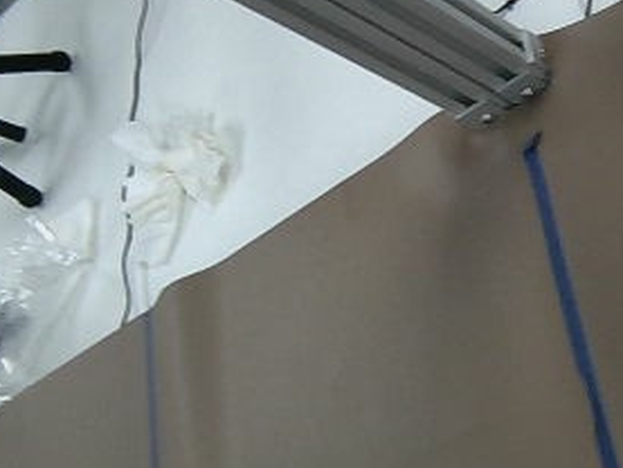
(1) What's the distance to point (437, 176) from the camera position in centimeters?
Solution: 67.9
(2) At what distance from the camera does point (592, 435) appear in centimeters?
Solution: 54.2
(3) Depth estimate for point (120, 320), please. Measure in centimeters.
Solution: 112.4
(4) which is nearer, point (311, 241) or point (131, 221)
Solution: point (311, 241)
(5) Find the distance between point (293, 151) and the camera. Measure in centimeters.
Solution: 98.7
